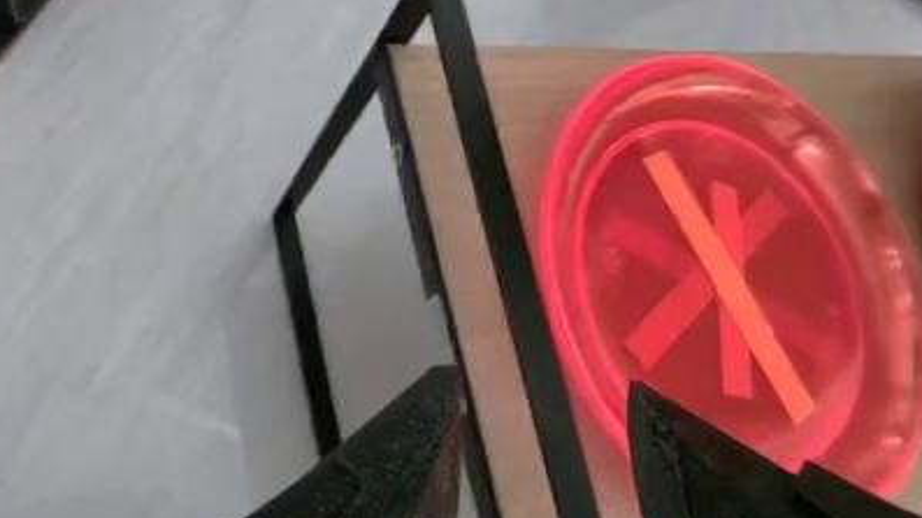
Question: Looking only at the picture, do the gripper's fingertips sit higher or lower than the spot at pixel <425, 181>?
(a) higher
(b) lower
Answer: (b) lower

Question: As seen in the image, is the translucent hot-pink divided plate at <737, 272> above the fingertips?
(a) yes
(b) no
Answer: (a) yes

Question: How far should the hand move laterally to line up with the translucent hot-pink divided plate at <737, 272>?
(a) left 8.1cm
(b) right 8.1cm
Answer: (b) right 8.1cm

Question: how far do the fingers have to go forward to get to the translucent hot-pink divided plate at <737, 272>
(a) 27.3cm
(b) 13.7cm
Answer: (b) 13.7cm

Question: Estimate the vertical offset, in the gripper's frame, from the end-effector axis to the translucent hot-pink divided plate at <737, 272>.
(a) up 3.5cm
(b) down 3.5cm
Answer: (b) down 3.5cm

